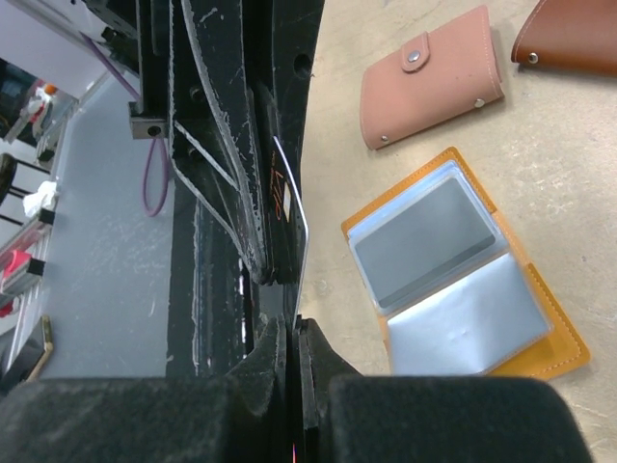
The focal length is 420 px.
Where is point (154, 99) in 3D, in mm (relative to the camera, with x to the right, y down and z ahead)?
(-70, -59, 188)

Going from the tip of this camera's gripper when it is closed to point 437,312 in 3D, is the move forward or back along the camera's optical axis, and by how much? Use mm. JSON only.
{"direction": "forward", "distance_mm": 112}

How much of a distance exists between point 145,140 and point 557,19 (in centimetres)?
56.2

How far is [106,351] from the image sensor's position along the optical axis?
20.16 inches

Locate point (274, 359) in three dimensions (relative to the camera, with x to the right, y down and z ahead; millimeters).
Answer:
(-8, 30, 98)

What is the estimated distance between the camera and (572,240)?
23.4 centimetres

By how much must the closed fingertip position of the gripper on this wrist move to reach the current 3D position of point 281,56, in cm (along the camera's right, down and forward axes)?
(-0.5, -10.1, 0.6)

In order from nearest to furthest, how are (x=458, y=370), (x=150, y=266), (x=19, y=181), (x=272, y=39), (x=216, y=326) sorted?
(x=272, y=39)
(x=458, y=370)
(x=216, y=326)
(x=150, y=266)
(x=19, y=181)

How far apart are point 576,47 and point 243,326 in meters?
0.319

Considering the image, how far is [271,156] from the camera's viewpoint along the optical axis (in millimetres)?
156

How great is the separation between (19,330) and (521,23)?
888mm

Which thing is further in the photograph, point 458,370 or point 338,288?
point 338,288

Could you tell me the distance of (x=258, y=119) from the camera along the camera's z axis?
6.10 inches

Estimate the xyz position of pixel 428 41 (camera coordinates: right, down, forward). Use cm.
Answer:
(9.1, -14.4, 32.0)

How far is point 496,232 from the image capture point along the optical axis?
252 mm

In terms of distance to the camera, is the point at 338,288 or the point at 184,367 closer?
the point at 338,288

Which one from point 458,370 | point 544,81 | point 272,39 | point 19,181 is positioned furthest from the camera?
point 19,181

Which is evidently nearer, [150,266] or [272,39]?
[272,39]

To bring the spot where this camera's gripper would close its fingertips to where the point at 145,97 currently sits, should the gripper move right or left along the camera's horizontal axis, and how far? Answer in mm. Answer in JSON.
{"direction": "left", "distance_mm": 68}

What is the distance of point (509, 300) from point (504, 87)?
0.506ft

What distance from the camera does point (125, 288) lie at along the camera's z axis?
0.530 meters

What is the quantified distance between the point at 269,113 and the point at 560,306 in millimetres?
179

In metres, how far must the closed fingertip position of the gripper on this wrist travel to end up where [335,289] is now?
0.185

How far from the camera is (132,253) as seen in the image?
552 mm

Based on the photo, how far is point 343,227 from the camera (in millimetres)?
336

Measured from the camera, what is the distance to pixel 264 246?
15.5 centimetres

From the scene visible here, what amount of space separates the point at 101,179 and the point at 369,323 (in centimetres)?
60.0
